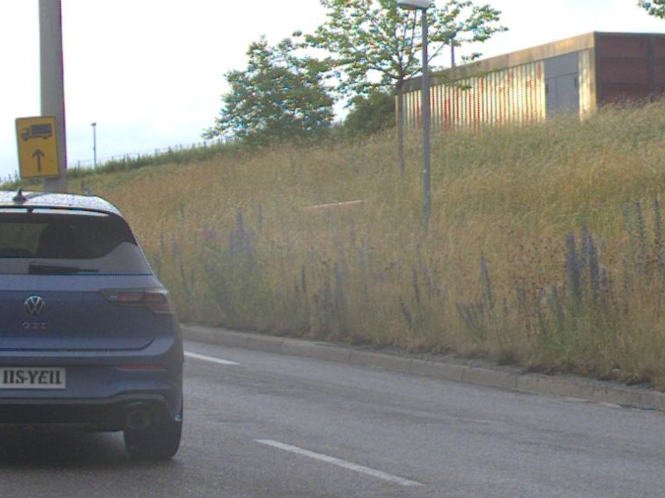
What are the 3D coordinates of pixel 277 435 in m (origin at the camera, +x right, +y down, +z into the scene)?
(-0.33, 1.11, 18.16)

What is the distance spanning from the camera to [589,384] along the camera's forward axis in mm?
22820

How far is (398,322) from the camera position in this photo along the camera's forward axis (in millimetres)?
28057

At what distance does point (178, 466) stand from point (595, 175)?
33.2 m

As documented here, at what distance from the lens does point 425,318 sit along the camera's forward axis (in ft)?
90.2

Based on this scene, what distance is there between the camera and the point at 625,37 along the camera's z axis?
70.7 metres

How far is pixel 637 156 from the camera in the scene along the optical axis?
48.8 m

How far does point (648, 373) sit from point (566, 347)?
179 cm

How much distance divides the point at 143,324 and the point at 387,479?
1473 millimetres

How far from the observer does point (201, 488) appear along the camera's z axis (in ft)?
48.8

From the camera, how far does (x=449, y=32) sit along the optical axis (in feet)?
184

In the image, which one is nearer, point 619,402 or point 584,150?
point 619,402

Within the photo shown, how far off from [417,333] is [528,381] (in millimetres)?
3397

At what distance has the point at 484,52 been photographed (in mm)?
55409

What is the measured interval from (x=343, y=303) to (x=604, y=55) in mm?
43138

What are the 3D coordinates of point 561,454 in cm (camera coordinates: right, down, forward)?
(130, 116, 1717)

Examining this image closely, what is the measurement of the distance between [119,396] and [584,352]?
925 cm

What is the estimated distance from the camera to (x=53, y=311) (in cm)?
1501

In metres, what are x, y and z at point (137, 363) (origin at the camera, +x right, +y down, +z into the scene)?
(-0.97, 0.57, 15.08)
